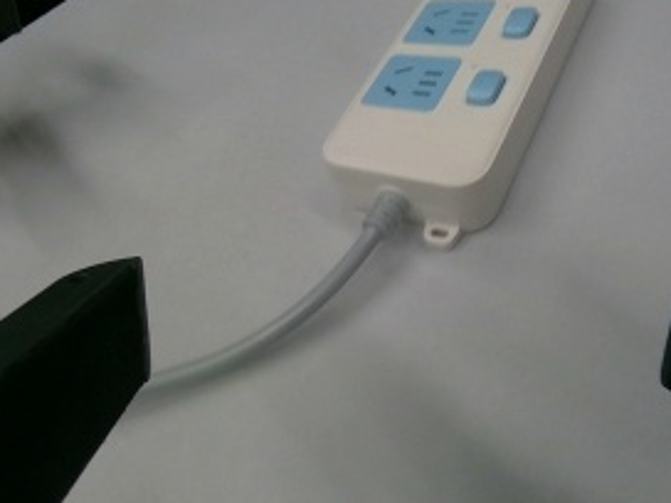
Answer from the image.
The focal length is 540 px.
The actual distance between the surface at x=94, y=482 and the surface at x=341, y=420 is close to 9.5 centimetres.
The vector from the surface at x=408, y=440 to the surface at x=90, y=8 has a length of 48.7 centimetres.
Judging by eye, the surface at x=90, y=8 is 48.2 centimetres from the camera.
